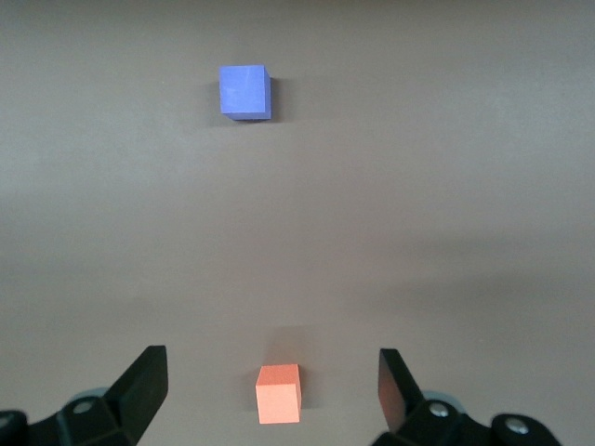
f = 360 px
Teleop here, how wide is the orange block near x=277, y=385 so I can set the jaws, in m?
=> Looks like 0.065 meters.
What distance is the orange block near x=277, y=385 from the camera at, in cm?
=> I'd estimate 52.8 centimeters.
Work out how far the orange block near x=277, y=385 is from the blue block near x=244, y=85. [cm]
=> Around 42.4 centimeters, point to point.
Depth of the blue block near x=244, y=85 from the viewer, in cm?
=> Its depth is about 46.8 centimeters.
